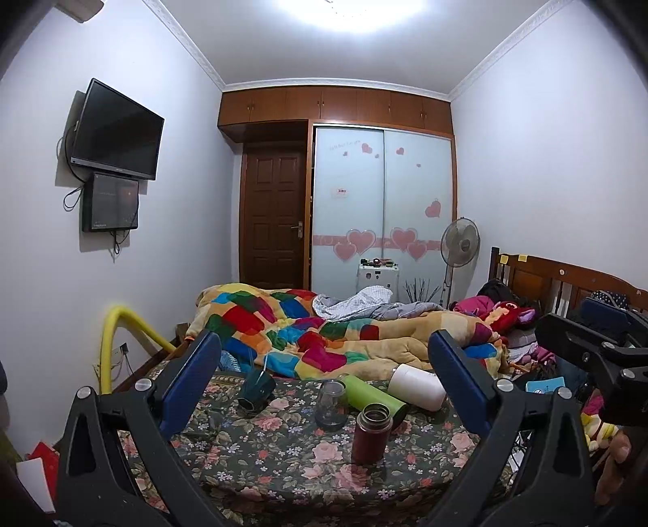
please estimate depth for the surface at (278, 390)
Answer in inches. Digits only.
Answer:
21.9
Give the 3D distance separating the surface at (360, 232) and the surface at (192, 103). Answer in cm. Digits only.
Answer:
202.5
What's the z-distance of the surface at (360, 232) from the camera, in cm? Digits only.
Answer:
241.3
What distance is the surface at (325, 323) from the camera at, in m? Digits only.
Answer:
1.135
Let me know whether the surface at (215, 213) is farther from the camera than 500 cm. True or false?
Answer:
false
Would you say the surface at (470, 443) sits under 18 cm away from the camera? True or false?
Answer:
false
